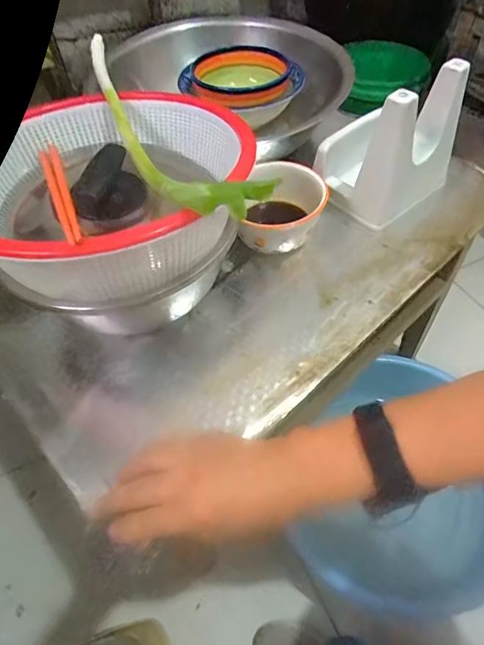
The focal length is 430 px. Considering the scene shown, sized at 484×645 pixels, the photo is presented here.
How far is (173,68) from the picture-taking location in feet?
2.122

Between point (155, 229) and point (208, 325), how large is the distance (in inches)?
6.34

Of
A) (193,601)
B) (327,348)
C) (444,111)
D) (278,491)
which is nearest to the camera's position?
(278,491)

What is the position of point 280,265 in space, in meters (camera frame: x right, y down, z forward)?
(0.044, -0.065, 0.497)

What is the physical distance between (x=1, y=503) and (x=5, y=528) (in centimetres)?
4.5

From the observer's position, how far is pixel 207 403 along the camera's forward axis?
396 mm

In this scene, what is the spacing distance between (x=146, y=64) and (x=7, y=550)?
0.784 meters

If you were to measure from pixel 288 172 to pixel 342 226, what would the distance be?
0.089 meters

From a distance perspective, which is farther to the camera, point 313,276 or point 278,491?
point 313,276

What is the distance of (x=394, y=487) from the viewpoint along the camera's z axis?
0.288m

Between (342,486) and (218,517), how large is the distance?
0.280 ft

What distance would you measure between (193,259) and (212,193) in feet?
0.322

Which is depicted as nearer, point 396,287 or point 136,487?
point 136,487

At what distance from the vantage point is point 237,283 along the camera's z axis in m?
0.477

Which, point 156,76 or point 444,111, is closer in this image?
point 444,111

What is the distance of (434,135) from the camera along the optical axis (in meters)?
0.482

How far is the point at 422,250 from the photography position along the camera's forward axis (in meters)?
0.492

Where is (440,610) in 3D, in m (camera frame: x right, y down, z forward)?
(0.240, 0.349, 0.525)

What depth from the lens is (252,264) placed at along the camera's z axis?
503 mm

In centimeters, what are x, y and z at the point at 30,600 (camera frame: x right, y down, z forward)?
(-32.1, 42.2, 65.9)

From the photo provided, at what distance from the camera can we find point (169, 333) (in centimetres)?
43.9

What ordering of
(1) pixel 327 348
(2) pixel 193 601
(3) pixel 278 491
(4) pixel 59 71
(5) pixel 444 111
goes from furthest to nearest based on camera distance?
(4) pixel 59 71 > (2) pixel 193 601 > (5) pixel 444 111 > (1) pixel 327 348 > (3) pixel 278 491

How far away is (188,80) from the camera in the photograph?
610 millimetres
